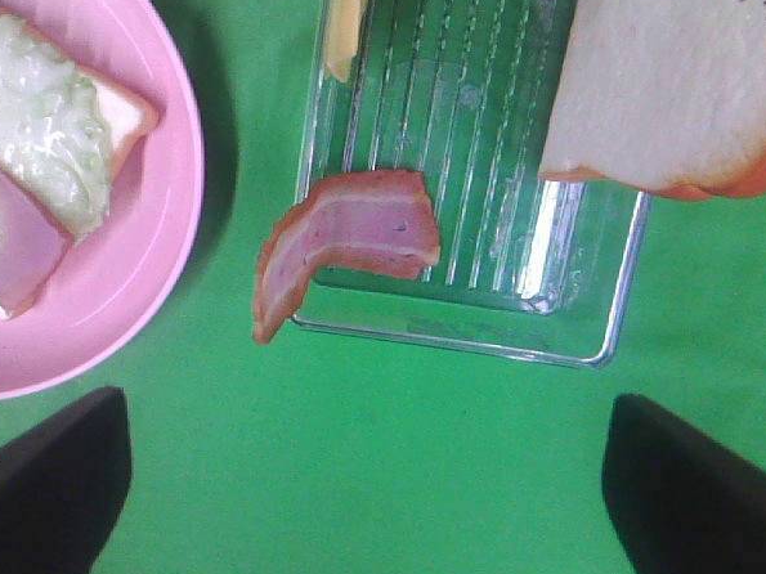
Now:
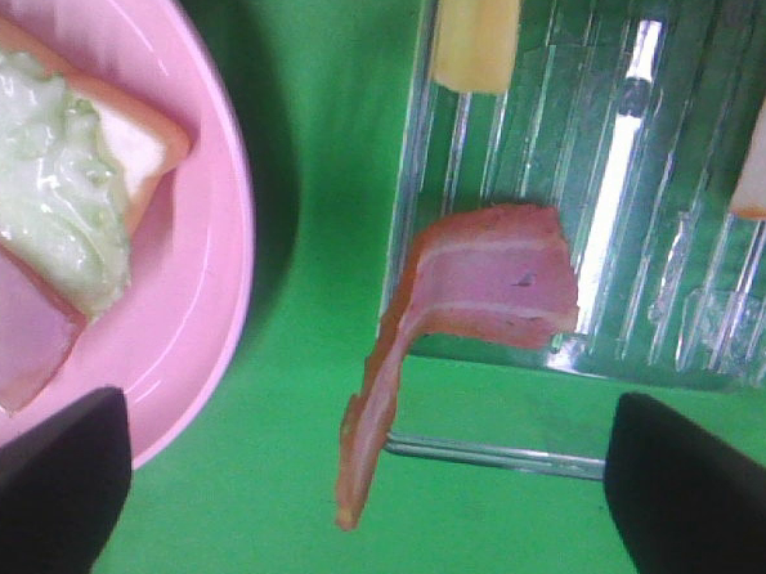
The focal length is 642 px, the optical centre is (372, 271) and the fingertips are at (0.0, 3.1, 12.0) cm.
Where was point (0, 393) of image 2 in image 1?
[1, 295]
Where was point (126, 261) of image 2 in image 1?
[108, 196]
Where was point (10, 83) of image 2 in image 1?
[36, 63]
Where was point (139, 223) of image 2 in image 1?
[119, 170]
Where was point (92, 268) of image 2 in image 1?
[81, 201]
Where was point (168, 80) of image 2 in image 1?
[146, 70]
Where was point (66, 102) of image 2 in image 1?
[74, 78]
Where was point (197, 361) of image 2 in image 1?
[152, 284]
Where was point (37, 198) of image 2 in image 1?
[46, 147]
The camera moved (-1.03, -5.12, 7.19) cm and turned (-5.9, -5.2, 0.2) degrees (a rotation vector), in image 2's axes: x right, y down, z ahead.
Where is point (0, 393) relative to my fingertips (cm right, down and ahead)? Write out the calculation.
Match in image 1: (1, 295)
Lens distortion: small
With the camera's turn undone = (1, 295) rotated by (5.9, 5.2, -0.2) degrees = (75, 230)
Disparity in y = 230 − 393 = -163 px
Pixels from centre = 230 − 271 = -41 px
Depth = (focal length × move down − pixels from centre × move ahead) / disparity = (642 × (-5.12) − (-41) × 7.19) / (-163) = (-3287.04 − (-294.79)) / (-163) = -2992.25 / (-163) = 18.4 cm
Right of the camera ≈ -10.5 cm
Down from the camera ≈ 3.4 cm
From the fingertips = (right, down, depth) − fingertips = (-10.5, 3.4, 18.4) − (0.0, 3.1, 12.0) = (-10.5, 0.3, 6.4) cm
Would closing now pinch that exact spot? no
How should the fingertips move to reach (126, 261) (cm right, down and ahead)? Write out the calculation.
Match in image 1: (108, 196)
Lens distortion: small
With the camera's turn undone = (108, 196) rotated by (5.9, 5.2, -0.2) degrees = (170, 132)
Disparity in y = 132 − 261 = -129 px
Pixels from centre = 132 − 271 = -139 px
Depth = (focal length × move down − pixels from centre × move ahead) / disparity = (642 × (-5.12) − (-139) × 7.19) / (-129) = (-3287.04 − (-999.41)) / (-129) = -2287.63 / (-129) = 17.7 cm
Right of the camera = (x − centre x) × depth / focal length = (126 − 372) × 17.7 / 642 = -6.8 cm
Down from the camera = (y − centre y) × depth / focal length = (261 − 271) × 17.7 / 642 = -0.3 cm
From the fingertips = (right, down, depth) − fingertips = (-6.8, -0.3, 17.7) − (0.0, 3.1, 12.0) = (-6.8, -3.4, 5.7) cm
Would closing now pinch that exact spot? no
